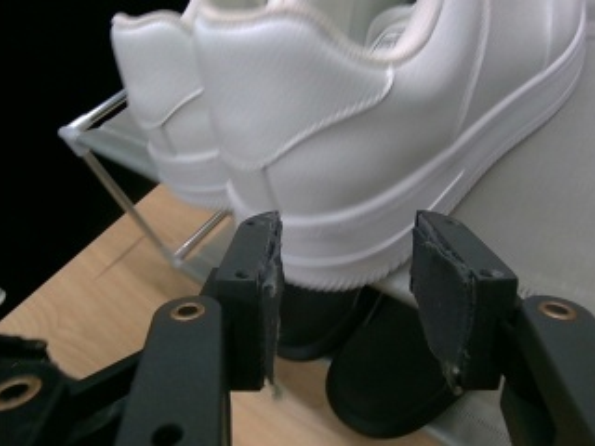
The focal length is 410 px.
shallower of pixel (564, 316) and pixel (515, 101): Pixel (564, 316).
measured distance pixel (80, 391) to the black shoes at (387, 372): 27.3 centimeters.
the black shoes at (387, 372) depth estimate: 30.1 centimeters.
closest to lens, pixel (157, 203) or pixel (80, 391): Pixel (80, 391).
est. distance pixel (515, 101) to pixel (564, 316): 15.1 centimeters.
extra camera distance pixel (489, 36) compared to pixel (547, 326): 9.2 centimeters.
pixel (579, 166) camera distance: 19.0 centimeters.
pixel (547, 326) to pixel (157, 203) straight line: 59.4 centimeters.
